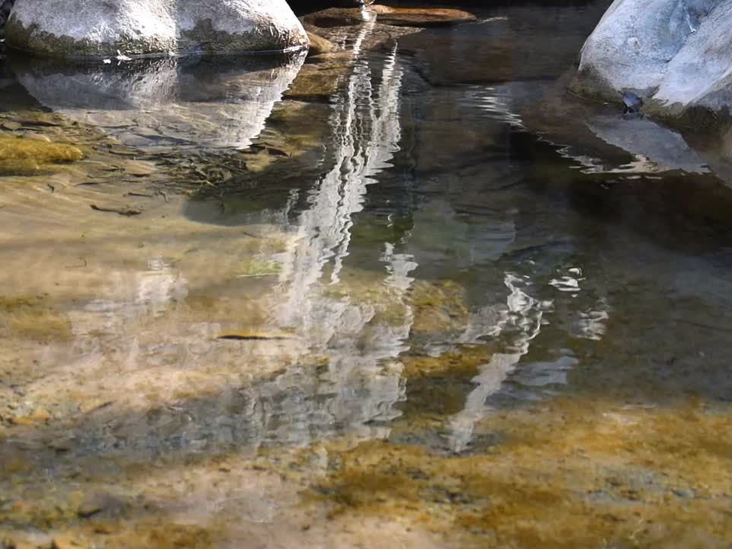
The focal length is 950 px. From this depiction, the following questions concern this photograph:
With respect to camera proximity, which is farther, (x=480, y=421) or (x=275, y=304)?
(x=275, y=304)

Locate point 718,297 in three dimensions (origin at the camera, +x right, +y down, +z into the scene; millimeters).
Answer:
(1451, 96, 3892)

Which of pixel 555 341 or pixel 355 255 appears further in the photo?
pixel 355 255

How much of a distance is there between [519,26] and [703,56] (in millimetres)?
4811

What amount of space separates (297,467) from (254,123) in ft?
14.2

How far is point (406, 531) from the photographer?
2357 mm

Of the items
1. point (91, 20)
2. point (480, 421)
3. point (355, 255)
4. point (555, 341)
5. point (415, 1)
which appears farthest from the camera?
point (415, 1)

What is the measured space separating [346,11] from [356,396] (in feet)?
33.3

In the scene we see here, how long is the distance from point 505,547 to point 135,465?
1028 millimetres

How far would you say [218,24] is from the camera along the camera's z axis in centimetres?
949

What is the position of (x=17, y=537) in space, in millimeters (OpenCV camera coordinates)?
(-841, 637, 2296)

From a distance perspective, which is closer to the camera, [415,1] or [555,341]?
[555,341]

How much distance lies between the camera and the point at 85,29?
899 cm

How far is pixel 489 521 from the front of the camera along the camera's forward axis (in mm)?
2403

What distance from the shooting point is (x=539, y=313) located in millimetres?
3697

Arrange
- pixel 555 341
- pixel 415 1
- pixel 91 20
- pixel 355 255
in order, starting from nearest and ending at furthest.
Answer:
pixel 555 341, pixel 355 255, pixel 91 20, pixel 415 1

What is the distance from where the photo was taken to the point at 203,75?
8.47 m

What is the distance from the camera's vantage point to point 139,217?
4.59m

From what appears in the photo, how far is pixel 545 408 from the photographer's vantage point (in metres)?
2.98

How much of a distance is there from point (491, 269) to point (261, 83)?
4.60 m

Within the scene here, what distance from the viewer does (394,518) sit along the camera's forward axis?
7.90 feet

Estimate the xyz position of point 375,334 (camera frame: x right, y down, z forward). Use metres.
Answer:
(0.03, 0.22, 3.47)

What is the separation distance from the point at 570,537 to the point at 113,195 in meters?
3.32
